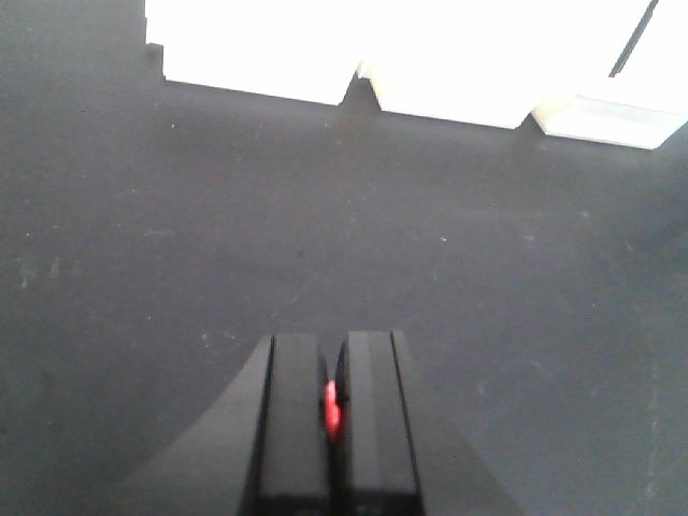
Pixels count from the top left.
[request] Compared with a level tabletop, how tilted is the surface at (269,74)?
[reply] 76 deg
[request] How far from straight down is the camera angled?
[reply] 45 deg
